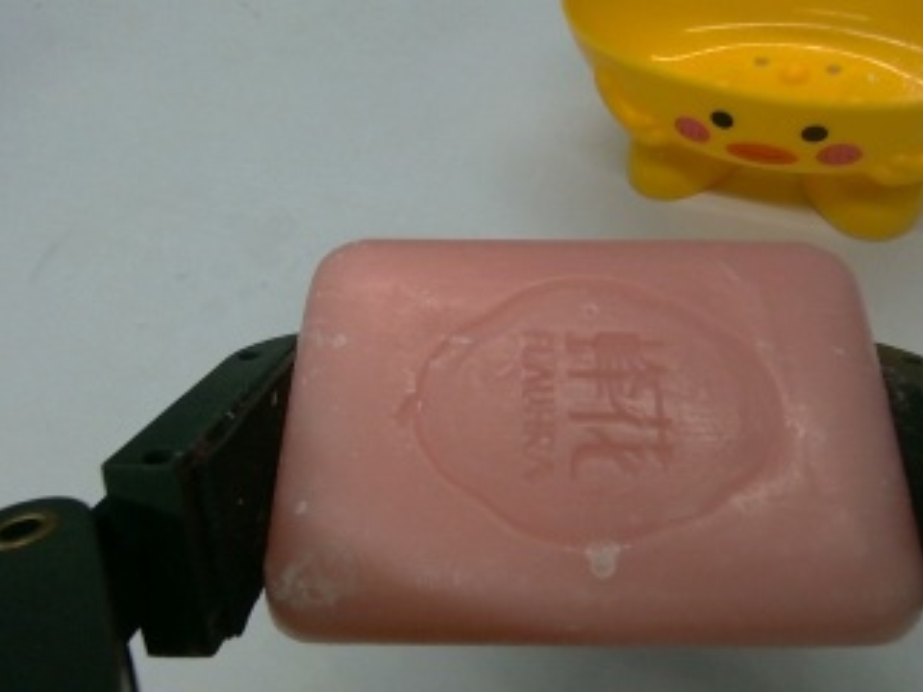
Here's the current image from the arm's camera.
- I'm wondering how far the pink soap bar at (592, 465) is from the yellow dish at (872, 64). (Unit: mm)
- 167 mm
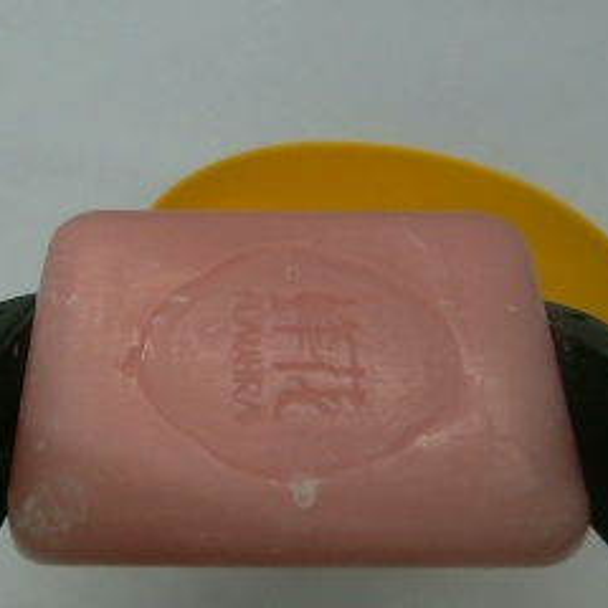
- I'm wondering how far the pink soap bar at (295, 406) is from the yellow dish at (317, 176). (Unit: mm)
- 102 mm
